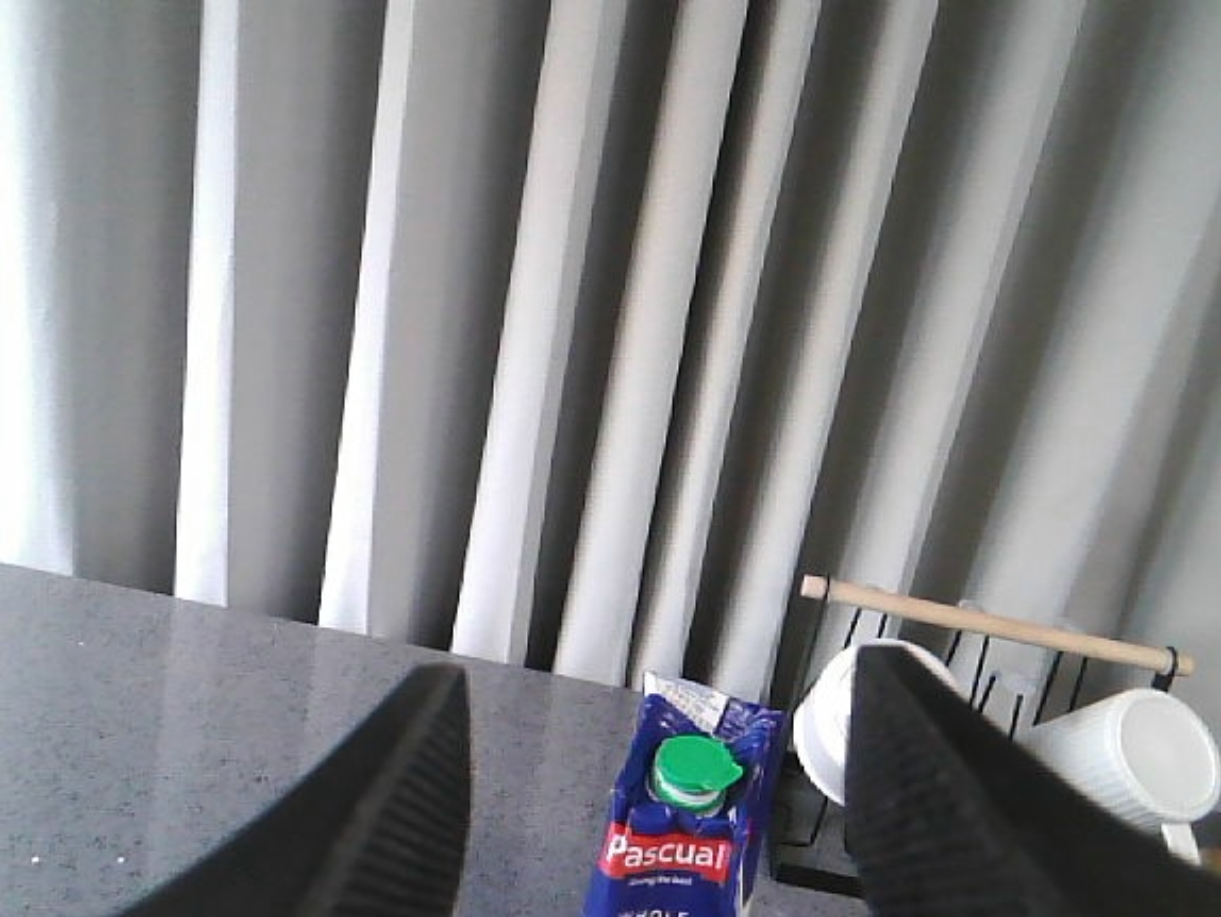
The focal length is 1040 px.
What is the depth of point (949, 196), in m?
0.72
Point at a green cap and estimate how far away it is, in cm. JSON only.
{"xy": [694, 767], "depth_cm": 41.0}
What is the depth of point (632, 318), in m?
0.76
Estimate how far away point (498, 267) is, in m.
0.80
